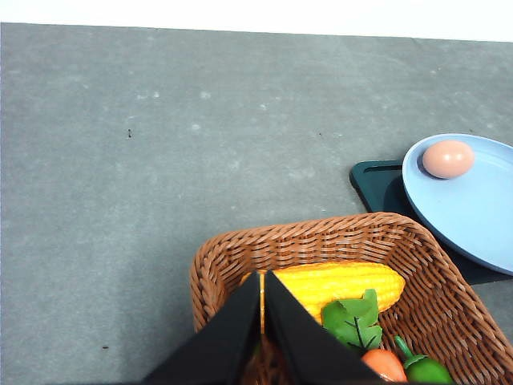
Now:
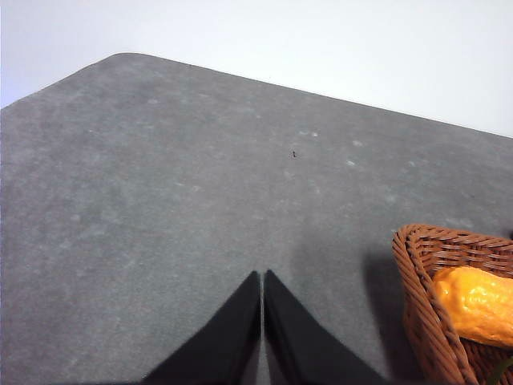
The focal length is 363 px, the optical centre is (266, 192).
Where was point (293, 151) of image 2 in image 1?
[129, 130]
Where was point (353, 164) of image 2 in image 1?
[198, 128]
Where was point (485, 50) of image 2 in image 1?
out of view
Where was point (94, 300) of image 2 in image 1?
out of view
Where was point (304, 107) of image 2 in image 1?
[146, 53]
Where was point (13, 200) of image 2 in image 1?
out of view
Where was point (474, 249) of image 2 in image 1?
[278, 241]
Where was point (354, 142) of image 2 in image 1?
[202, 93]
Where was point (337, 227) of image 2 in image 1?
[172, 224]
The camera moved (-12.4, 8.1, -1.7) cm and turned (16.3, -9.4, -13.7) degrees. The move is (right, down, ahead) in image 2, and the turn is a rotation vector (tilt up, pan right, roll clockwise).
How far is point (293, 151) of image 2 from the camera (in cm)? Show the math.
In image 1: (129, 130)
Lens distortion: small
Without the rotation = (129, 130) rotated by (-16.3, 9.4, 13.7) degrees = (200, 212)
Shift in x = 200 - 293 = -93 px
Pixels from centre = 200 - 266 = -66 px
Depth = (focal length × move right - pixels from centre × move ahead) / shift = (363 × (-12.4) - (-66) × (-1.7)) / (-93) = (-4501.2 - 112.2) / (-93) = -4613.4 / (-93) = 49.6 cm
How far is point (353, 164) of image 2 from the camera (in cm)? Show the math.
In image 1: (198, 128)
Lens distortion: small
Without the rotation = (198, 128) rotated by (-16.3, 9.4, 13.7) degrees = (263, 225)
Shift in x = 263 - 353 = -90 px
Pixels from centre = 263 - 266 = -3 px
Depth = (focal length × move right - pixels from centre × move ahead) / shift = (363 × (-12.4) - (-3) × (-1.7)) / (-90) = (-4501.2 - 5.1) / (-90) = -4506.3 / (-90) = 50.1 cm
